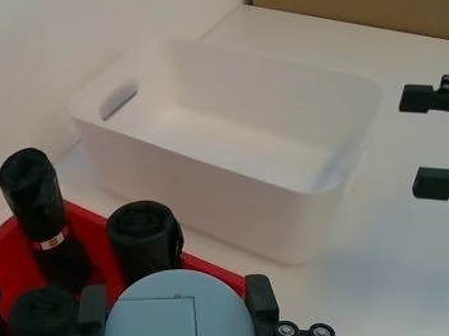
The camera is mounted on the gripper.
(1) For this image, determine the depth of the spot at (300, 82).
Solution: About 58.4 cm from the camera.
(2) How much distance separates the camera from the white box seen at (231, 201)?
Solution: About 46.9 cm from the camera.
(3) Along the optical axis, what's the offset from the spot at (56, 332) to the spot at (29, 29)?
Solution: The spot at (29, 29) is 24.3 cm farther back.
